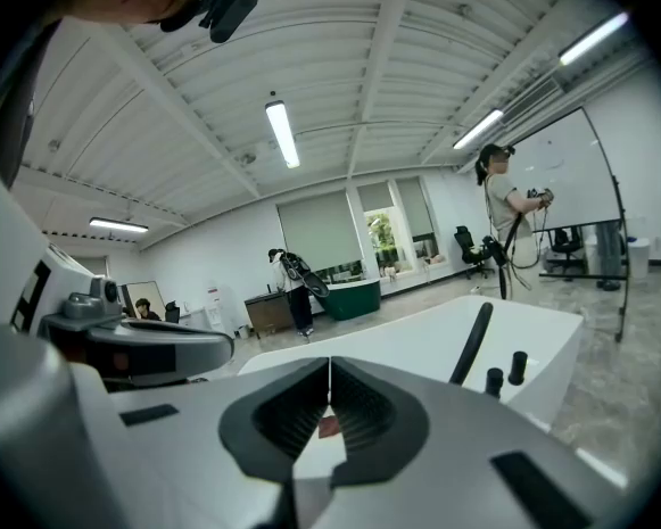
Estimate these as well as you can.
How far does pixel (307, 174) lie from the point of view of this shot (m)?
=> I'd estimate 3.216 m.
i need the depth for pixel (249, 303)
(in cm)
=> Close to 281.6 cm.
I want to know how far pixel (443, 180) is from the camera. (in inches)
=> It's 136.4 in away.
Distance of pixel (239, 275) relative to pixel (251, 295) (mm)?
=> 487 mm or so.
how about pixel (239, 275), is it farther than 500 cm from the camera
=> no
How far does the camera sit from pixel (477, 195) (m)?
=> That's 3.390 m.
